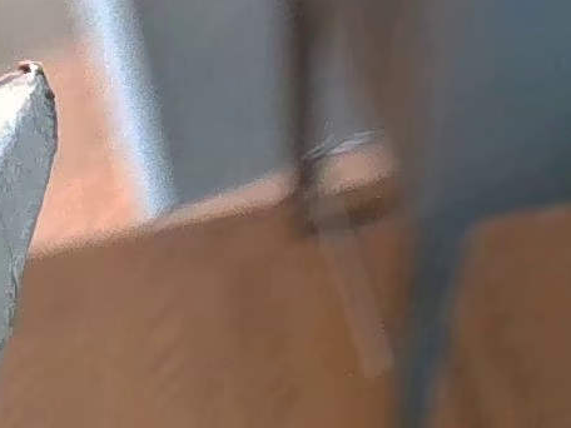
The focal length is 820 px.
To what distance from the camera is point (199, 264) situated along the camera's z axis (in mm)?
1134

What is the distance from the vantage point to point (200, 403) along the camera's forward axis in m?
1.007

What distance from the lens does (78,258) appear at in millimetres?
1146

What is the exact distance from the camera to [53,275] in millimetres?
1130

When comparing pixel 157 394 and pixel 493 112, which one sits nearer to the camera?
pixel 493 112

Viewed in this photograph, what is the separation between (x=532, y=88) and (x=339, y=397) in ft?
2.182

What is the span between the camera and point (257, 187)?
48.04 inches

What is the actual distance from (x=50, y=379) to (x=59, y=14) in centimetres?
76.1

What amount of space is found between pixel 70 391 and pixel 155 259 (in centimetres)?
21.1

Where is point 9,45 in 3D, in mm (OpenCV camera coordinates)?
(-496, -304, 1452)

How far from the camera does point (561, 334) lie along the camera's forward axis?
3.420 ft

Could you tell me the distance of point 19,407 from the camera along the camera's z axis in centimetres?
101.0

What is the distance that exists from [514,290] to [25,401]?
63.3 cm

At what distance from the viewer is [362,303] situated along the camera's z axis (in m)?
1.087

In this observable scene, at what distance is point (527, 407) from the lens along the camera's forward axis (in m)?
0.985

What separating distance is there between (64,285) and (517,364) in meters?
0.601

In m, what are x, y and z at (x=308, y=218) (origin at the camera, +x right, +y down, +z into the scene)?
(0.033, 0.004, 1.140)

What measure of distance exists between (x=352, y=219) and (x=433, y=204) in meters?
0.704

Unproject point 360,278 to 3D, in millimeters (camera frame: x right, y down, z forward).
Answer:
(101, 85, 1109)
